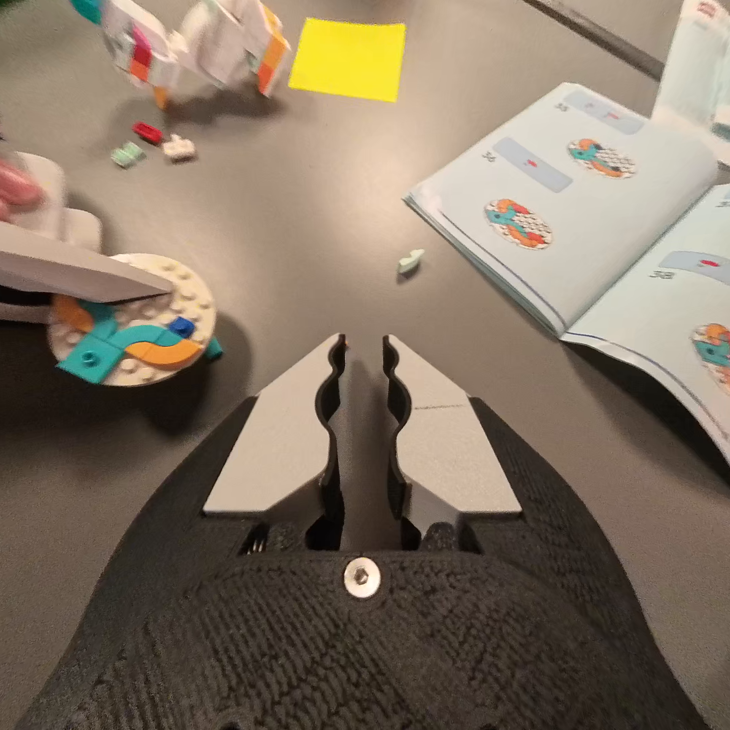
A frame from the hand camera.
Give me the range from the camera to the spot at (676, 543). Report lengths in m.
0.143m.
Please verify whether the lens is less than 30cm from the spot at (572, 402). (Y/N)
Y.
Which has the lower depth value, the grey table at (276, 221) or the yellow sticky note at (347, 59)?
The grey table.
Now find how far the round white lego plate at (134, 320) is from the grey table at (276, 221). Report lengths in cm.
9.8cm.
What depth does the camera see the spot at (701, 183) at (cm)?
19.7cm.
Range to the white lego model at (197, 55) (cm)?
18.9cm.
